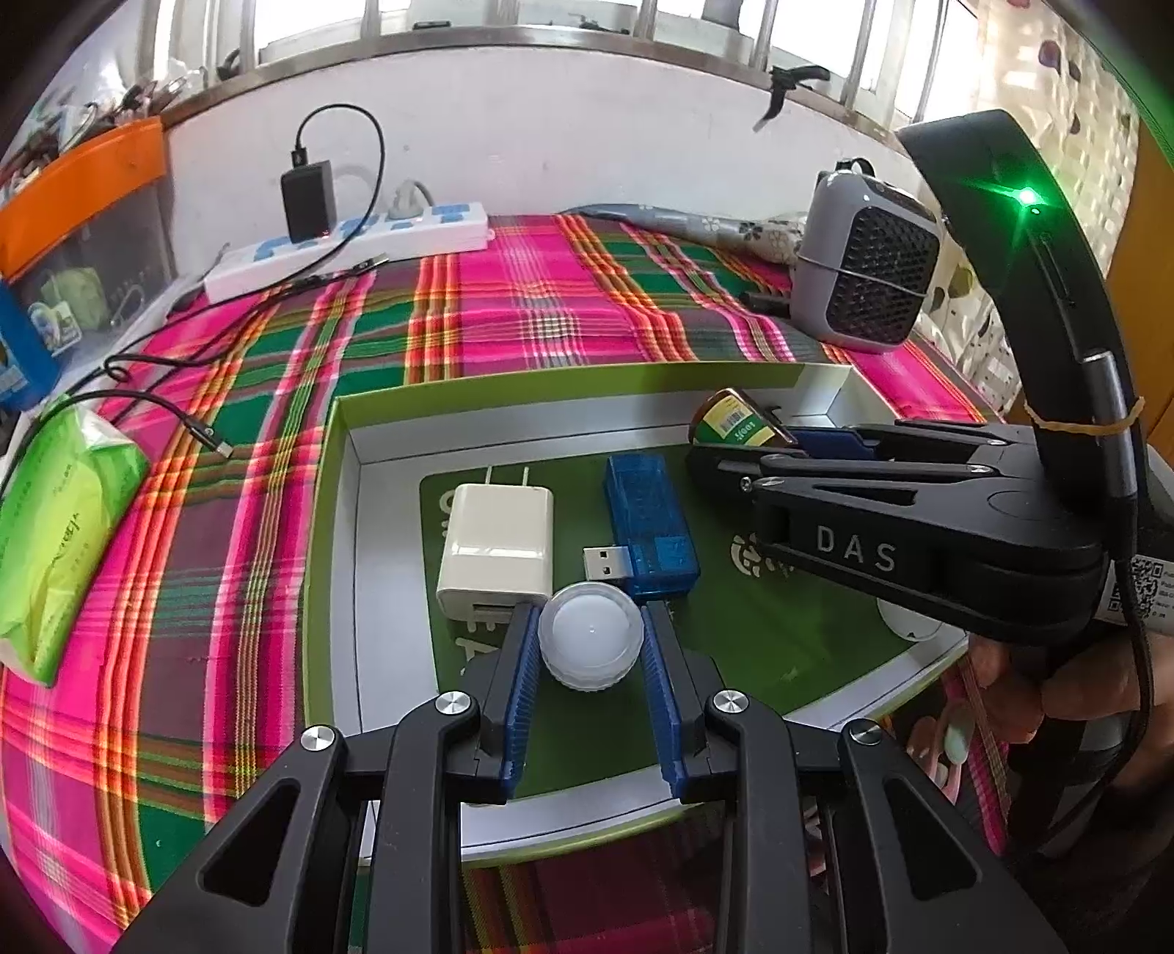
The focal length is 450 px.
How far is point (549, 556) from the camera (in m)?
0.130
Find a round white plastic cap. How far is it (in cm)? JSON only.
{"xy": [588, 627], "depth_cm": 11.6}
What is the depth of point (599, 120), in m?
0.344
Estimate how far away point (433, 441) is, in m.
0.169
